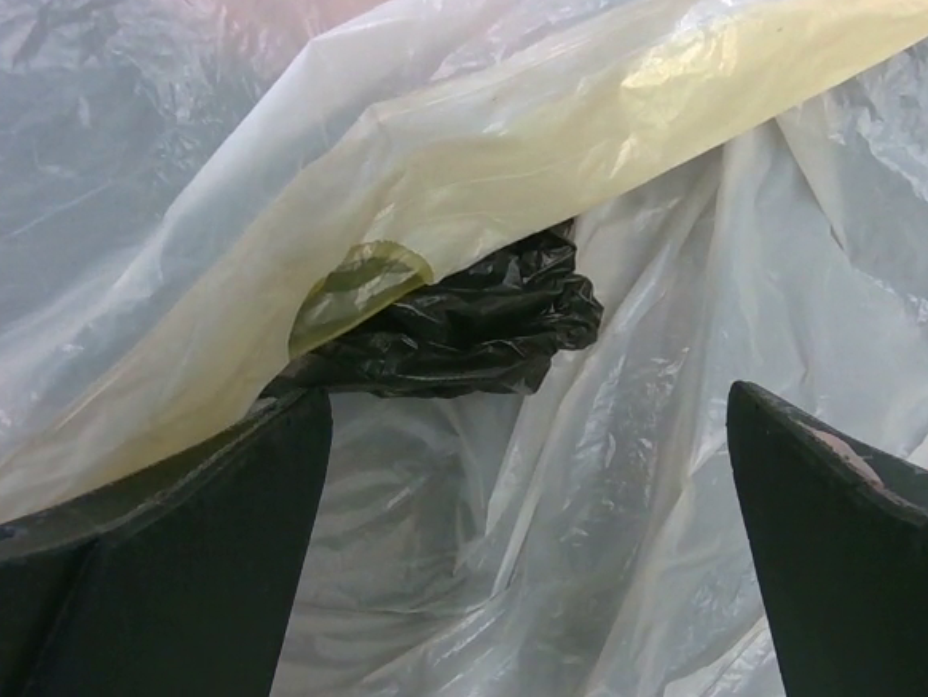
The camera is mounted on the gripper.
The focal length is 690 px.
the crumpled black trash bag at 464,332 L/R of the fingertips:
left
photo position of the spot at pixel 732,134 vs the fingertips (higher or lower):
higher
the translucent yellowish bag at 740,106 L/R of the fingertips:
right
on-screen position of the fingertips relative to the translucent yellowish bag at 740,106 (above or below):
below
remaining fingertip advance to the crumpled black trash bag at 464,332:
1.4 cm
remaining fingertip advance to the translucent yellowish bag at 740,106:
5.1 cm
